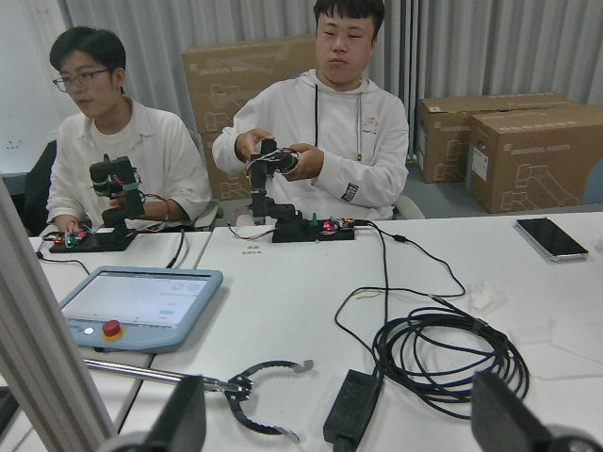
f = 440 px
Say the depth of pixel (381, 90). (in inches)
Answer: 55.2
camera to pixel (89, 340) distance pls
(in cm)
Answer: 74.3
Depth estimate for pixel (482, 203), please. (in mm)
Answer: 2635
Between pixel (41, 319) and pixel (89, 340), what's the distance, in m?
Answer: 0.441
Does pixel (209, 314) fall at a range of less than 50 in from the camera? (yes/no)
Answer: Yes.
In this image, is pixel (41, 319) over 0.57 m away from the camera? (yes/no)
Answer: No.
